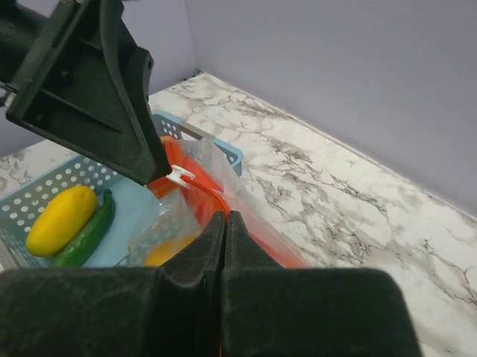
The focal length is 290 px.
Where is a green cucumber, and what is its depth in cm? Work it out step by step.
Position in the image: (83, 245)
Edge pixels: (82, 229), (99, 243)
Apparent size = sqrt((99 - 82)^2 + (243 - 229)^2) = 22 px
True size: about 2.9 cm
Distance from the camera = focal length * true size / apparent size = 290 * 2.9 / 22 = 38.2 cm
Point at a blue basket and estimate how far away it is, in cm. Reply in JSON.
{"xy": [24, 204], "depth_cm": 40.5}
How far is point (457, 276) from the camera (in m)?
0.351
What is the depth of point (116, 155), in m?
0.180
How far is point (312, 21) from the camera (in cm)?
47.4
